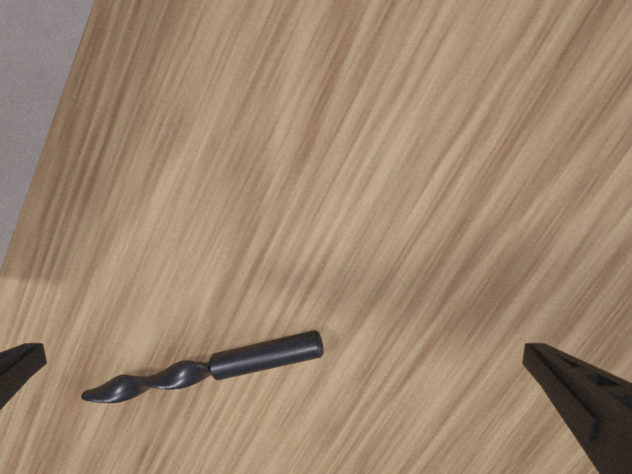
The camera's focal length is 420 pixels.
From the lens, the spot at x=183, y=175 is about 0.149 m away.
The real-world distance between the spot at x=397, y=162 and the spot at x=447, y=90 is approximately 0.028 m.
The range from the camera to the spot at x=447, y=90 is 0.139 m.
